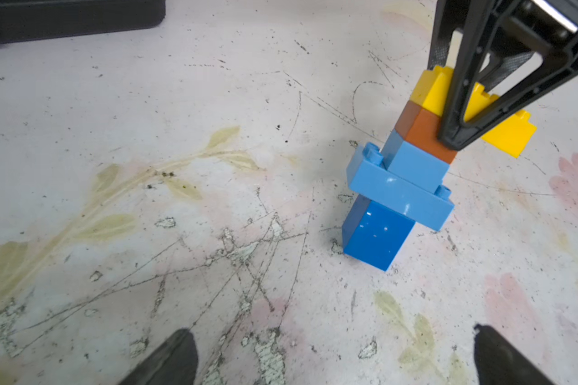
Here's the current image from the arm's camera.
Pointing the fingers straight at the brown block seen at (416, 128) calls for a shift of forty-five millimetres right and thirty-one millimetres up.
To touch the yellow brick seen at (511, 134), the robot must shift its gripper one hundred millimetres right, twenty-eight millimetres up and one hundred two millimetres forward.
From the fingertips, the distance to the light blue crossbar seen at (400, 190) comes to one hundred four millimetres.
